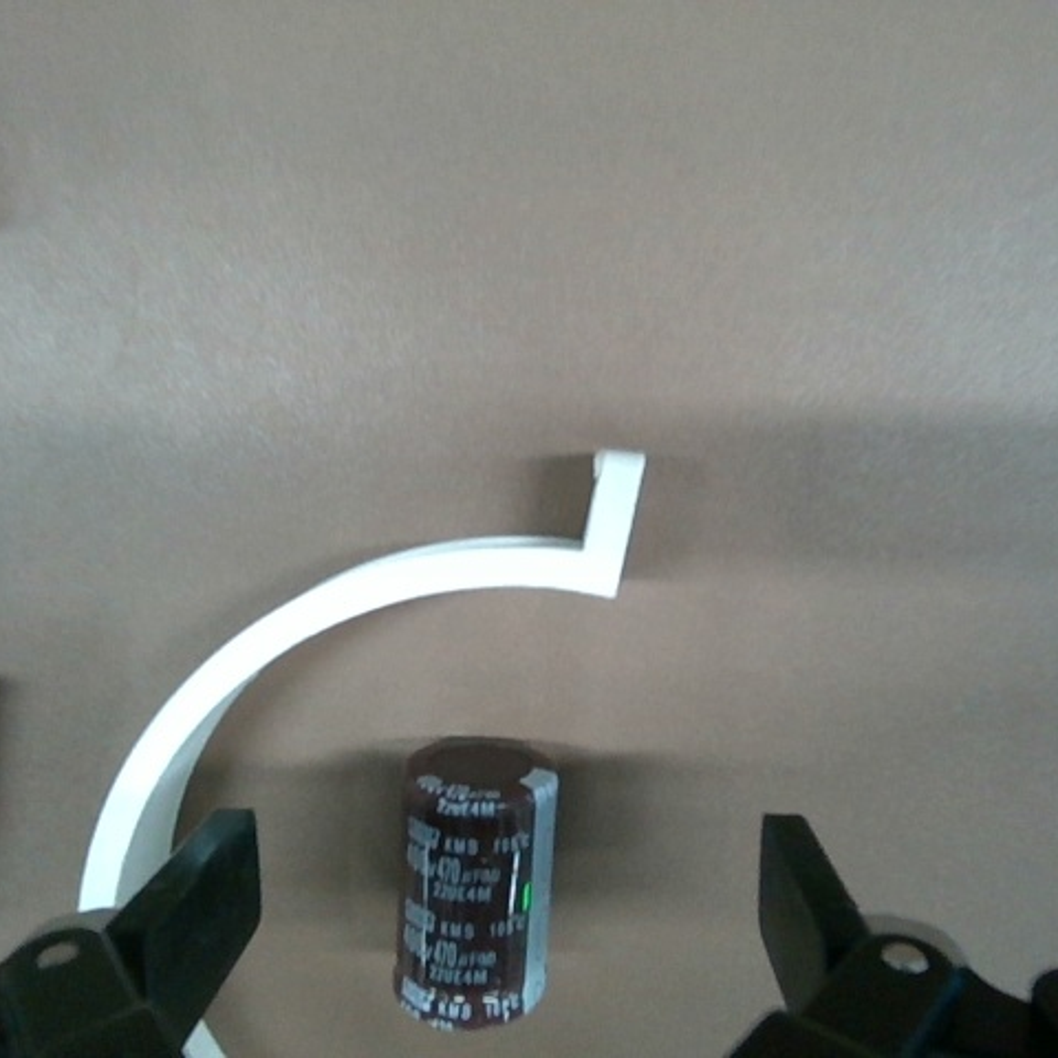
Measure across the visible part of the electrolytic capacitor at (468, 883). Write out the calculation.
Actual size ≈ 2.7 cm
Edges: (405, 880), (550, 888)
Apparent size = sqrt((550 - 405)^2 + (888 - 880)^2) = 145 px
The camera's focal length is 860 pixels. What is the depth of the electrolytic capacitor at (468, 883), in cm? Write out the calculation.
Depth = focal length * actual size / apparent size = 860 * 2.7 / 145 = 16.0 cm
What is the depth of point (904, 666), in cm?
17.7
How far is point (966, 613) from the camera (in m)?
0.176
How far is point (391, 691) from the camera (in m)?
0.177
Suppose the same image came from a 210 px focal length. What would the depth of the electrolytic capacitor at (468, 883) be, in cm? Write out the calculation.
Depth = focal length * actual size / apparent size = 210 * 2.7 / 145 = 3.9 cm
